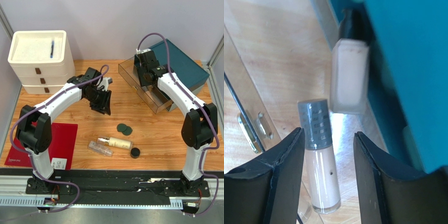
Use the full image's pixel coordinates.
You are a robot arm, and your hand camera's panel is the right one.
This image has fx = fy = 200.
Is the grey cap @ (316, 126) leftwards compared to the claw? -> yes
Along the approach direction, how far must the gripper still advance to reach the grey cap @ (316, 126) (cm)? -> 2.4 cm
